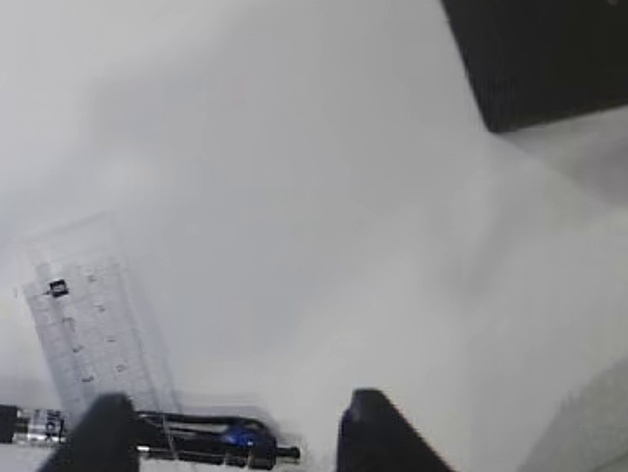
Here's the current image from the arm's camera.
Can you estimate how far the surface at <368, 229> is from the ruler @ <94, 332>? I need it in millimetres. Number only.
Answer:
101
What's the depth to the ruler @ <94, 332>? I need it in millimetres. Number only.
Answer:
274
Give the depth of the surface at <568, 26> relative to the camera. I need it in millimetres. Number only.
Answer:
250
